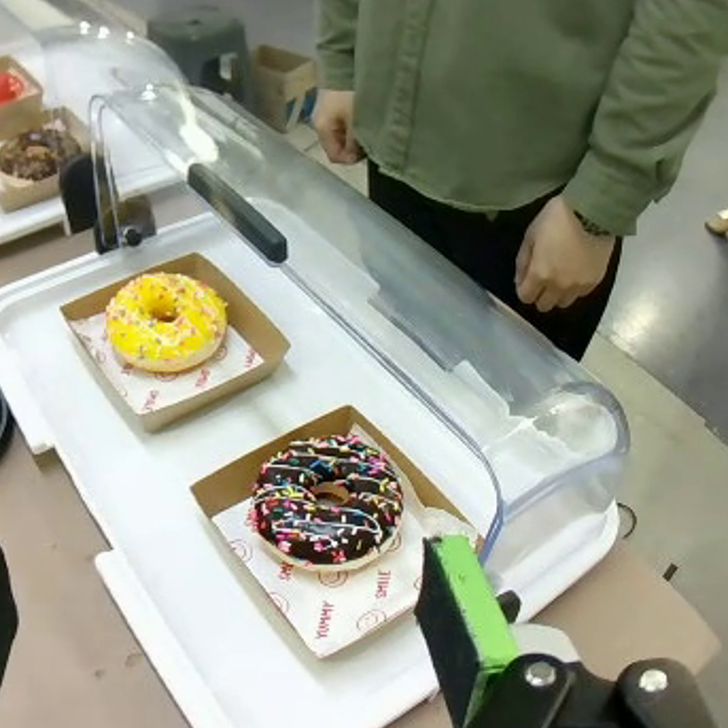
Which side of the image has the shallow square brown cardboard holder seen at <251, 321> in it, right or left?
Left
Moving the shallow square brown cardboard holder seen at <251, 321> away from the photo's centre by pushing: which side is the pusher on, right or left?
Right
